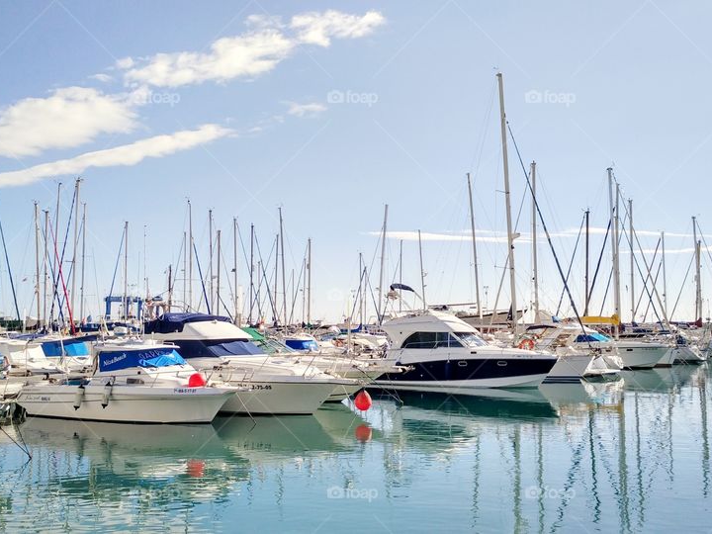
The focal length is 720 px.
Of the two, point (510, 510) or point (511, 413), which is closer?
point (510, 510)

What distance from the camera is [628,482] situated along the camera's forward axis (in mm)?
14731

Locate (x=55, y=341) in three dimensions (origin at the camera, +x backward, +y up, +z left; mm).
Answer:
(-30198, -3196, 12833)

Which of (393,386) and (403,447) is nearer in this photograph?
(403,447)

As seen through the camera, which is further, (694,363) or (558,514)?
(694,363)

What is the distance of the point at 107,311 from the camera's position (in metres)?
45.4

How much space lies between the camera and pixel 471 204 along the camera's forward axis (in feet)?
142

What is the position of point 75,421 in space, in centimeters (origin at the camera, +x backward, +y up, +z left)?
(-2119, -464, 841)

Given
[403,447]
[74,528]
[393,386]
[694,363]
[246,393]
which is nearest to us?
[74,528]

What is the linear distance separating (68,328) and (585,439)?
29.6 meters

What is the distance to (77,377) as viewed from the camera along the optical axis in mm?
21737

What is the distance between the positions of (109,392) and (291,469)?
7.41 m

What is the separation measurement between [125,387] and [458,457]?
9660 millimetres

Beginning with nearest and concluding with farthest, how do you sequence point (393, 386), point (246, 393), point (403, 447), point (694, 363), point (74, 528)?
point (74, 528), point (403, 447), point (246, 393), point (393, 386), point (694, 363)

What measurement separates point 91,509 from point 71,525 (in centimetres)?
96

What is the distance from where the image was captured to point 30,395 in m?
21.5

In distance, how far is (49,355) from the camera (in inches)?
1175

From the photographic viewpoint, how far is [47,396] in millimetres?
21338

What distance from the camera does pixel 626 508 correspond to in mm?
12744

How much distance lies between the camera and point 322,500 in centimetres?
1319

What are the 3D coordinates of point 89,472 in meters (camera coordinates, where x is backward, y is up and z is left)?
(-15.12, -4.39, 5.70)

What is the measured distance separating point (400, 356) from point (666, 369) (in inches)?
986

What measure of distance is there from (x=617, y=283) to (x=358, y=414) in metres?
28.5
